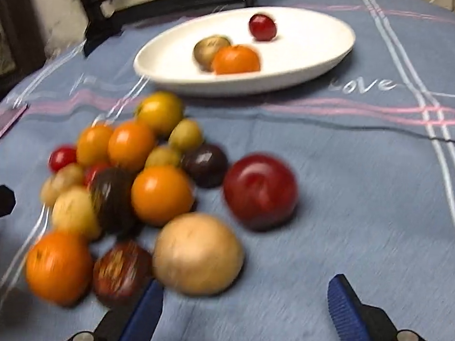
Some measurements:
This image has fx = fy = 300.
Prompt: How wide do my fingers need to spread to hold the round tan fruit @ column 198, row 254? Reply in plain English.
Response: The round tan fruit @ column 198, row 254 has a width of 0.043 m.

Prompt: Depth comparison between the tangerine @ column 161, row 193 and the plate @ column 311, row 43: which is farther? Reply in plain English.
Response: Of the tangerine @ column 161, row 193 and the plate @ column 311, row 43, the one with the larger depth is the plate.

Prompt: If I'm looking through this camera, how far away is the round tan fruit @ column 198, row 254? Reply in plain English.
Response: The estimated depth of the round tan fruit @ column 198, row 254 from the camera is 0.131 m.

